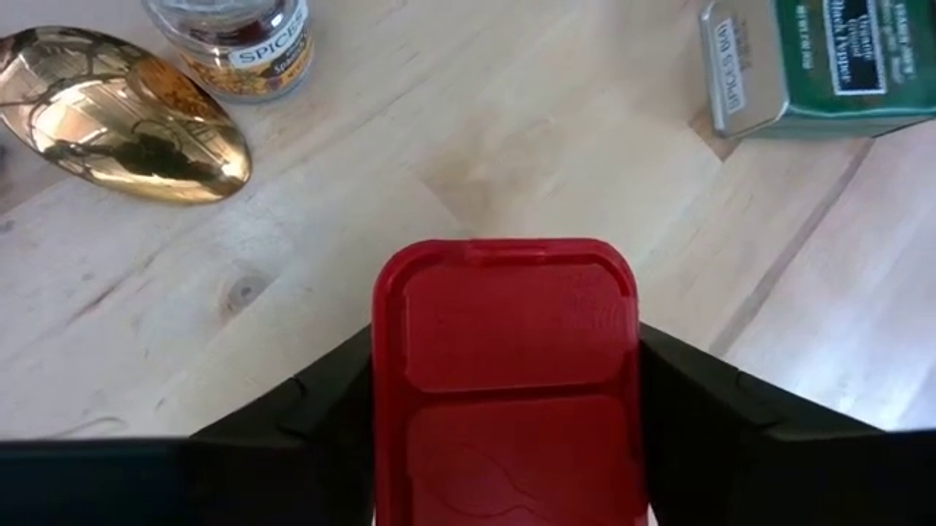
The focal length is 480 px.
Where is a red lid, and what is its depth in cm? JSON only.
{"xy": [503, 371], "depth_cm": 7.8}
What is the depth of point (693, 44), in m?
0.196
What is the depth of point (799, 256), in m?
0.197
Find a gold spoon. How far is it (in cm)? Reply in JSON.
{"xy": [126, 119], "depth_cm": 13.6}
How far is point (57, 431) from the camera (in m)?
0.136
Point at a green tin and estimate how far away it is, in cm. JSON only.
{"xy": [827, 66], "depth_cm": 17.1}
